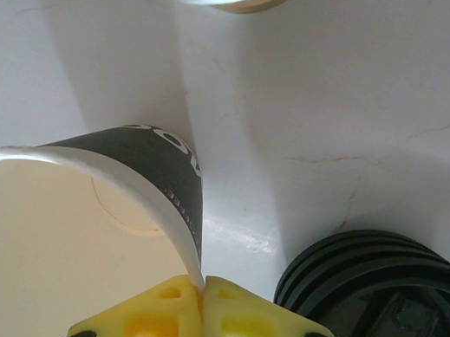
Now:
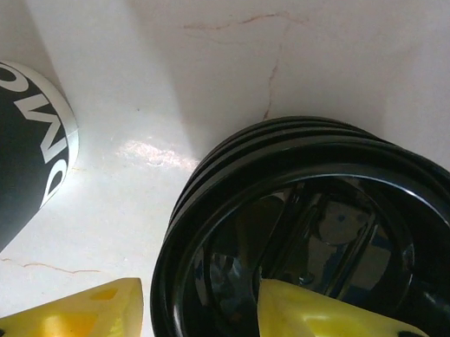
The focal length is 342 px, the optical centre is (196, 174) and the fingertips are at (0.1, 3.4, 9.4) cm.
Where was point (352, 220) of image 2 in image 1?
[422, 314]
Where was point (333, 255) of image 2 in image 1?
out of view
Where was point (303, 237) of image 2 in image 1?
[385, 323]
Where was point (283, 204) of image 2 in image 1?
[369, 297]
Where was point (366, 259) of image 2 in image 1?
out of view
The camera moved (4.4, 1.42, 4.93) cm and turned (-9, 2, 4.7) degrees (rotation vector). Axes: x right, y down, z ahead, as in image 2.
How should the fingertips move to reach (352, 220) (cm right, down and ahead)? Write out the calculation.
Match in image 1: (422, 314)
Lens distortion: small
Without the rotation = (422, 314) rotated by (9, -2, -4.7) degrees = (403, 235)
Disparity in x = 403 − 352 = 51 px
Pixels from centre = 403 − 196 = 207 px
Depth = (focal length × move right − pixels from centre × move ahead) / disparity = (342 × 4.4 − 207 × 4.93) / 51 = (1504.8 − 1020.51) / 51 = 484.29 / 51 = 9.5 cm
Right of the camera = (x − centre x) × depth / focal length = (352 − 196) × 9.5 / 342 = 4.3 cm
Down from the camera = (y − centre y) × depth / focal length = (220 − 174) × 9.5 / 342 = 1.3 cm
From the fingertips = (right, down, depth) − fingertips = (4.3, 1.3, 9.5) − (0.1, 3.4, 9.4) = (4.2, -2.1, 0.1) cm
Between the fingers? no
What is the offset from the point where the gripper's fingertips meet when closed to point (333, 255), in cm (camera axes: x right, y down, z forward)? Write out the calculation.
Match in image 1: out of view, so can't triangulate
Depth ≈ 10.0 cm
Right of the camera = (x − centre x) × depth / focal length = (333 − 196) × 10.0 / 342 = 4.0 cm
Down from the camera = (y − centre y) × depth / focal length = (255 − 174) × 10.0 / 342 = 2.4 cm
From the fingertips = (right, down, depth) − fingertips = (4.0, 2.4, 10.0) − (0.1, 3.4, 9.4) = (3.9, -1.0, 0.6) cm
Between the fingers? maybe
